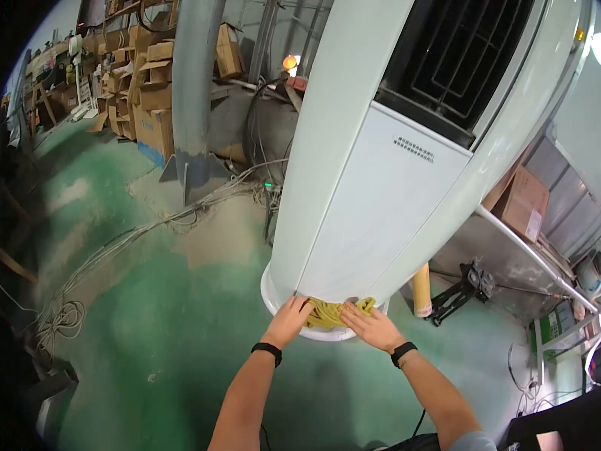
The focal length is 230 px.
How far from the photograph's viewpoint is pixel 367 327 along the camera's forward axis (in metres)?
0.448

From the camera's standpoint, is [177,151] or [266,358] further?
[177,151]

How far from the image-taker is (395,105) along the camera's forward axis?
214 millimetres

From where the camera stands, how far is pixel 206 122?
33.24 inches

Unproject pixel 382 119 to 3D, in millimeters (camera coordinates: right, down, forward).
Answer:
(88, -118, 226)

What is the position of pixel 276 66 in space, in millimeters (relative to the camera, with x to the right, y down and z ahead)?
(-143, -772, 935)

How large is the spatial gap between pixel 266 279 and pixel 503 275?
1.075m

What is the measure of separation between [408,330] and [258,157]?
96.1 cm

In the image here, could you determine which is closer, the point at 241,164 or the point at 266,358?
the point at 266,358

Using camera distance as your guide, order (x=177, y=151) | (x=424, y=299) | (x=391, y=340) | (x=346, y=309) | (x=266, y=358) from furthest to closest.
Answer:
(x=177, y=151)
(x=424, y=299)
(x=346, y=309)
(x=391, y=340)
(x=266, y=358)

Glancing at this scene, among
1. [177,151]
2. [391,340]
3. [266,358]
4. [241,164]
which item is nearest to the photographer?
[266,358]

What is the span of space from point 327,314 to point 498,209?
0.807 meters

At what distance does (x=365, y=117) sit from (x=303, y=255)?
0.969 feet

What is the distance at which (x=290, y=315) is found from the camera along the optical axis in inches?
18.54

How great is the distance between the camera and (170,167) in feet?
3.171

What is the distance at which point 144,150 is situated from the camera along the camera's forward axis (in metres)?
1.113

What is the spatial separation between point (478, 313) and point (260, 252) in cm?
110.2

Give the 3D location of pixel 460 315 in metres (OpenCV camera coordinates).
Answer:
(0.734, 0.425, 0.825)

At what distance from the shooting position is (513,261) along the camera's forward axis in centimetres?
74.2

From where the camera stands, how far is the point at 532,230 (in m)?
0.633

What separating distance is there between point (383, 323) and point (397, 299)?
458 millimetres

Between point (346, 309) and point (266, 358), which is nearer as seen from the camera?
point (266, 358)

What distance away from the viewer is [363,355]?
2.232 ft
